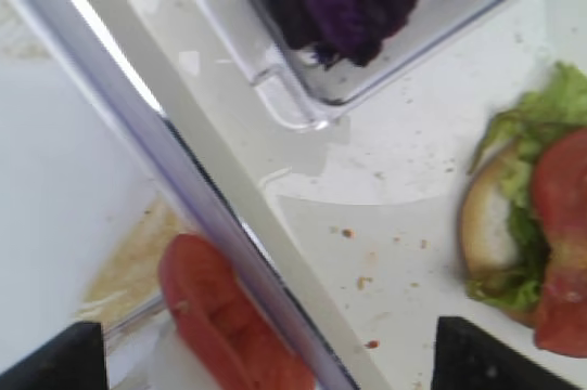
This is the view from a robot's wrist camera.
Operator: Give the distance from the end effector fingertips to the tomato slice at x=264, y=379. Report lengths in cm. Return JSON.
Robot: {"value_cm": 6.4}
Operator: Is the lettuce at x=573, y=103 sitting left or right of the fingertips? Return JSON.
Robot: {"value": "right"}
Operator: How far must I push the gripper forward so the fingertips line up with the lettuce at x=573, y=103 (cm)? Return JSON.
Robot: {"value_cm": 8.6}
